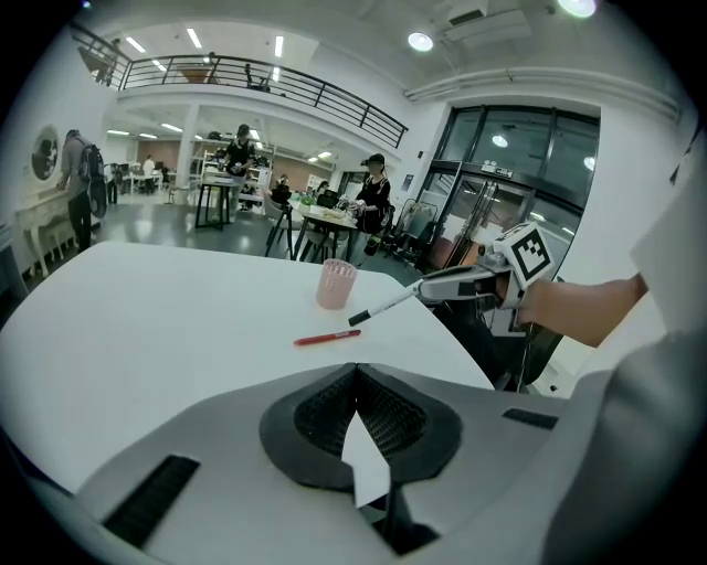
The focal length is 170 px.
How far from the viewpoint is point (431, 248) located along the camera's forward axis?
12.203 feet

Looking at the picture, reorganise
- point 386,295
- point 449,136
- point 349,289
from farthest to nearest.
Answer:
point 449,136, point 386,295, point 349,289

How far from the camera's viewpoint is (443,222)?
346.3cm

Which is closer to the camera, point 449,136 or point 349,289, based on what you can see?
point 349,289

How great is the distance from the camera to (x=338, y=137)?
343.6cm

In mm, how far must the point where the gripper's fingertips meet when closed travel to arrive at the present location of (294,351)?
208

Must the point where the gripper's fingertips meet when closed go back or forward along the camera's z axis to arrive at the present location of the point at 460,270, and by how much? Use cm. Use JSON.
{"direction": "forward", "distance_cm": 13.6}

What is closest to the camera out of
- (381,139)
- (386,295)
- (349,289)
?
(349,289)

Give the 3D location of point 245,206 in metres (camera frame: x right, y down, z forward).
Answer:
(-3.025, -2.044, 3.964)

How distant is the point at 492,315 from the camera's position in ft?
0.654

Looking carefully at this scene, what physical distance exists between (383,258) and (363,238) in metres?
1.936

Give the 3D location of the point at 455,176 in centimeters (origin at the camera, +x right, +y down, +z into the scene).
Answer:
(228.3, -235.2, 307.0)

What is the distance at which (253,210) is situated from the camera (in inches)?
159.15

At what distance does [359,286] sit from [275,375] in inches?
15.46

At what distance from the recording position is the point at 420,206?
3704 millimetres

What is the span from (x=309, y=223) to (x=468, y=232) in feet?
10.039

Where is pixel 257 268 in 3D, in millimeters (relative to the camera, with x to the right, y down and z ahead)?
(-279, -33, 445)

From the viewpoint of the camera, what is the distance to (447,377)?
32.0 centimetres

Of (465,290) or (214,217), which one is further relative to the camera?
(214,217)

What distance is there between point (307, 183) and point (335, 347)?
668.0 cm

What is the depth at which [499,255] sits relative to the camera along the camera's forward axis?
0.184 meters

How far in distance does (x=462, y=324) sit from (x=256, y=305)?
93.4cm

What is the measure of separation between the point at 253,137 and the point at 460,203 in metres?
6.592

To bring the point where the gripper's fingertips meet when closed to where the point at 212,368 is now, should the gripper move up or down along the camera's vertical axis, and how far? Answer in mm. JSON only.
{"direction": "down", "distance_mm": 76}

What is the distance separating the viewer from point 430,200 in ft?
12.256

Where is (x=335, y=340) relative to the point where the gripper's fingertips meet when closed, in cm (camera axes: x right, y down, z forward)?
(-4.7, 7.0, 21.6)

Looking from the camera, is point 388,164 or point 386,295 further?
point 388,164
